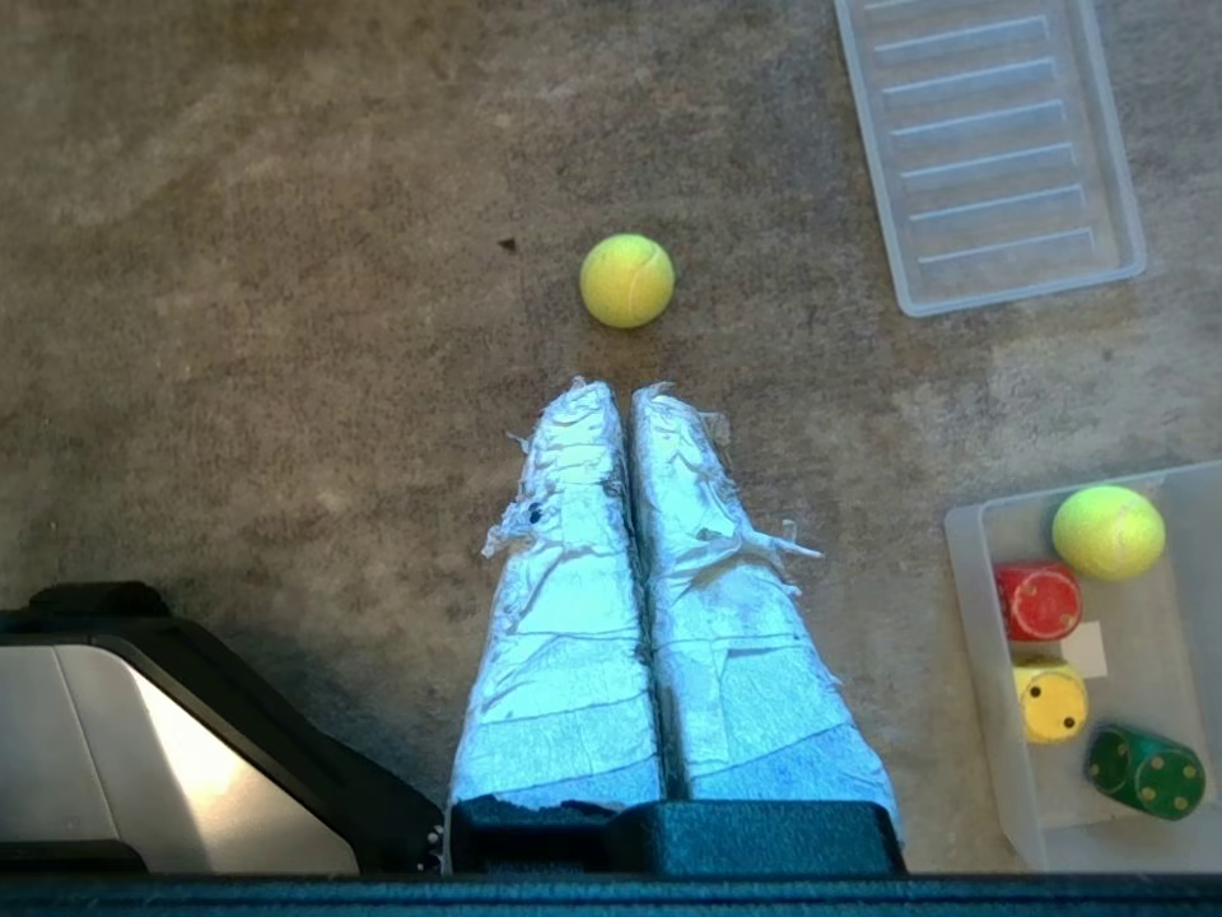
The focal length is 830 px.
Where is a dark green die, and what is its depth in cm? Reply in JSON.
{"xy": [1146, 772], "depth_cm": 56.3}
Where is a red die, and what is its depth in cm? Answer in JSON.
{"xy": [1036, 599], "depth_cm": 57.1}
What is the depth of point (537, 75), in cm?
64.0
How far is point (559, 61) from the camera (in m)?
0.639
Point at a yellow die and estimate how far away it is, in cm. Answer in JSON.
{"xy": [1053, 702], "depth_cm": 56.7}
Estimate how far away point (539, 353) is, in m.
0.635
